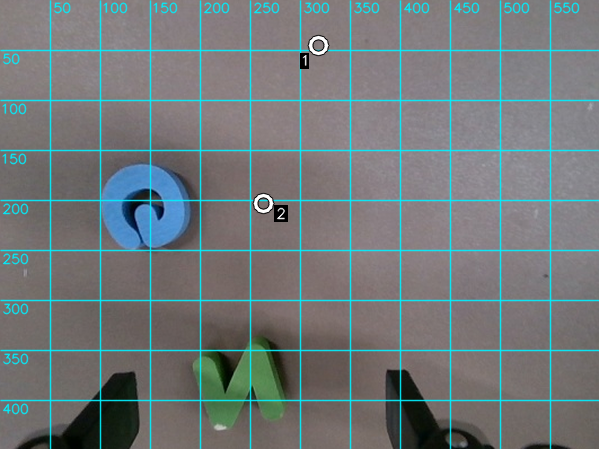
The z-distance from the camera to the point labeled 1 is 6 inches.
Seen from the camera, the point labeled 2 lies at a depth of 7 inches.
